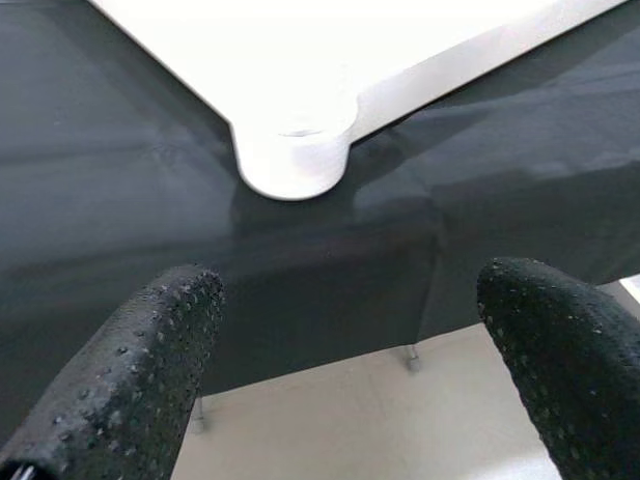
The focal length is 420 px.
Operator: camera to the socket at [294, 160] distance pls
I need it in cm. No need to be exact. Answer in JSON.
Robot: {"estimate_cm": 18}
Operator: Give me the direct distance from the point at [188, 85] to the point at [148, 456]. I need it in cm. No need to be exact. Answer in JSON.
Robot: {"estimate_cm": 22}
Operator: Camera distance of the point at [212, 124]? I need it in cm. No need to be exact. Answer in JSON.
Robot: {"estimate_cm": 23}
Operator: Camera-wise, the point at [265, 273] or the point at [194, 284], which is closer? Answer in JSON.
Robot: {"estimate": "point at [194, 284]"}
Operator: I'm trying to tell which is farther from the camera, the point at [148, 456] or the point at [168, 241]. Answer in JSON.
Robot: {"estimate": "point at [168, 241]"}
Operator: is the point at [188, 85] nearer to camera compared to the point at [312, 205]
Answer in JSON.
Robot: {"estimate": false}
